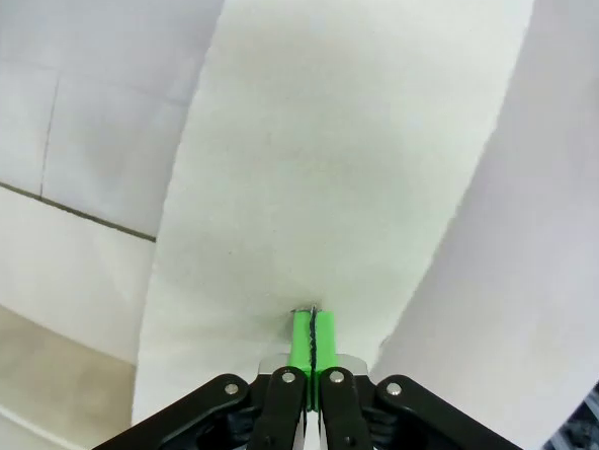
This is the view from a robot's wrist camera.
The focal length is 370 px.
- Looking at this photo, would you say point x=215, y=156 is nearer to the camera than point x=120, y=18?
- Yes.
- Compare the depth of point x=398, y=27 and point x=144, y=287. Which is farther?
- Point x=144, y=287.
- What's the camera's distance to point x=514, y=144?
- 22.0 cm.
